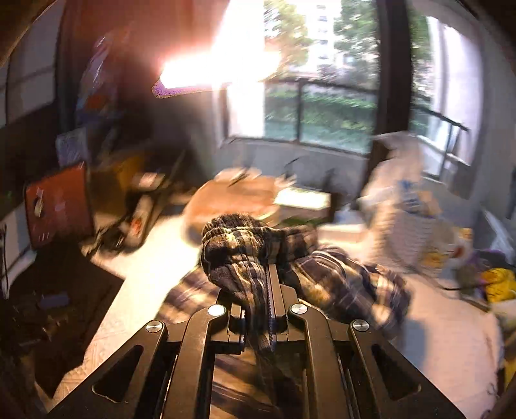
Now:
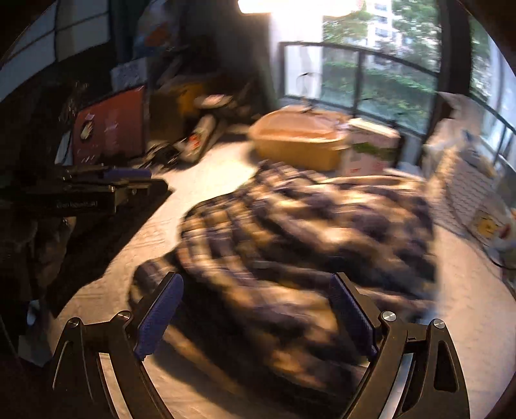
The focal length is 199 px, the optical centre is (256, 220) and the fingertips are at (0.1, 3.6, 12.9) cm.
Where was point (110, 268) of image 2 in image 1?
[87, 356]
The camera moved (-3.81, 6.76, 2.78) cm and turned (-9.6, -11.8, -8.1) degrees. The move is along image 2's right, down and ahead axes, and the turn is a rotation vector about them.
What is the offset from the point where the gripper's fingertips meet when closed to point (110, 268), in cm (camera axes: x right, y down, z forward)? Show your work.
Match in image 1: (87, 356)
Lens distortion: too large to triangulate
Estimated depth ≈ 19.8 cm
Right of the camera ≈ -18.6 cm
Down from the camera ≈ 6.1 cm
Offset = (right, down, depth) − fingertips = (-18.6, 6.1, 19.8) − (0.1, 3.6, 12.9) = (-18.7, 2.5, 6.9) cm
Between the fingers? no
